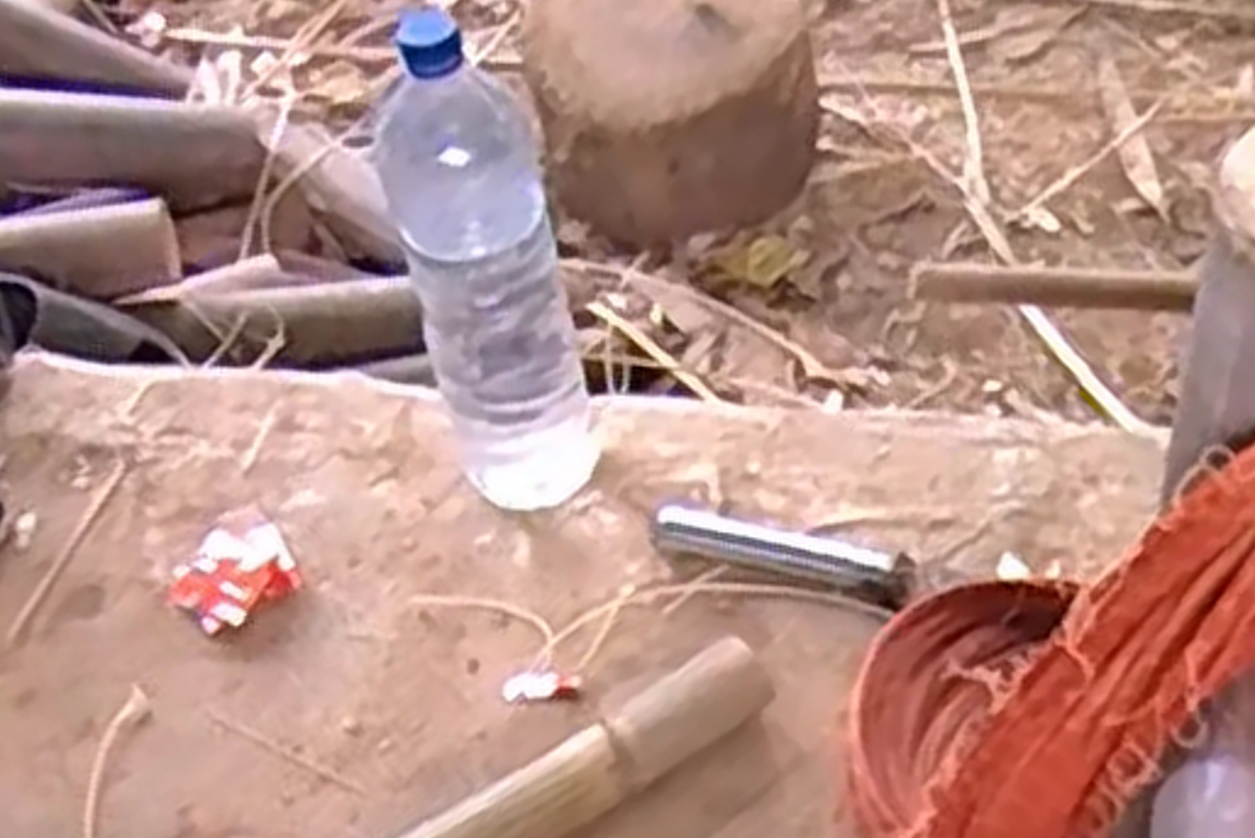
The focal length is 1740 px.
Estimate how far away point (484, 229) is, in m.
0.96
